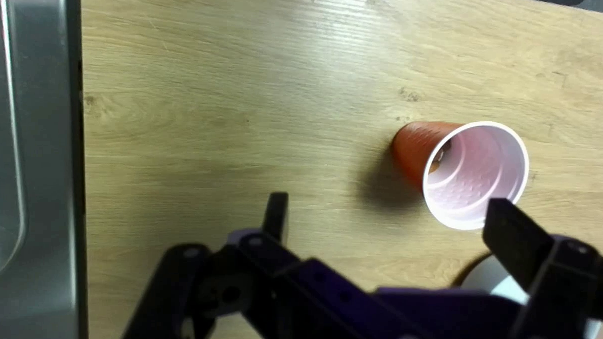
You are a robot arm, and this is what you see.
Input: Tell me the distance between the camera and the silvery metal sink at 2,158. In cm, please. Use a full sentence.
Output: Relative to the camera, the silvery metal sink at 2,158 sits at a depth of 38.8 centimeters.
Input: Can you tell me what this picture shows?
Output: A black gripper is over a light wood-look surface where a reddish-orange cup with a pale pink inside lies on its side, with a grey metallic edge on the left and a partly hidden pale round object at the lower right.
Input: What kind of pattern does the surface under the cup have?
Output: It has a light brown wood-grain pattern.
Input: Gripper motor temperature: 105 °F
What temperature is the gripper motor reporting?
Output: 105 °F
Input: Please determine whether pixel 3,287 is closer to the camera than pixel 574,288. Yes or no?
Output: No.
